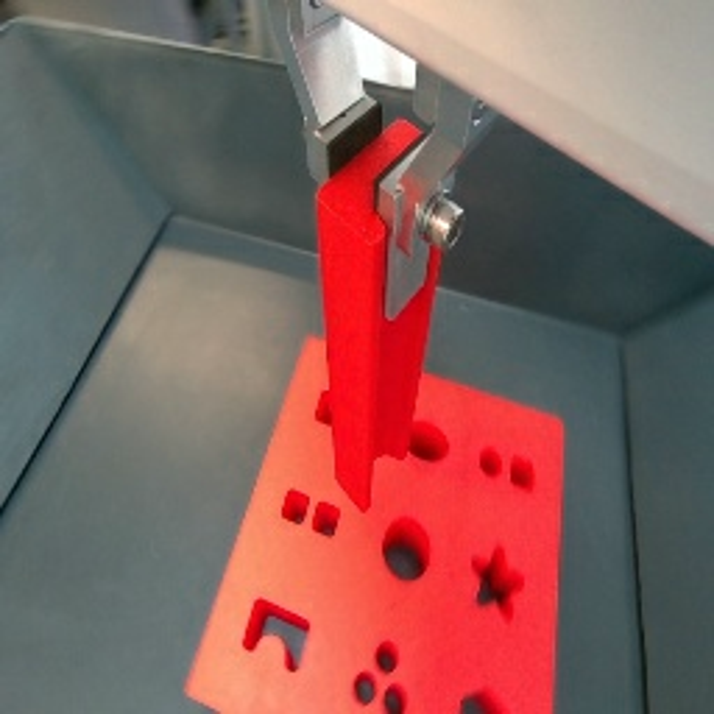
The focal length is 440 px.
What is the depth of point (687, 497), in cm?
34.3
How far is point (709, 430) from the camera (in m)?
0.35
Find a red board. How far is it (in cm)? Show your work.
Pixel: (472, 509)
Edges: (246, 519), (556, 615)
Size in the image = √((556 - 246)² + (615 - 519)²) = 325 px
Physical size ≈ 22.6 cm
Depth = focal length · physical size / size in the image = 440 · 22.6 / 325 = 30.6 cm
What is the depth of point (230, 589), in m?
0.31
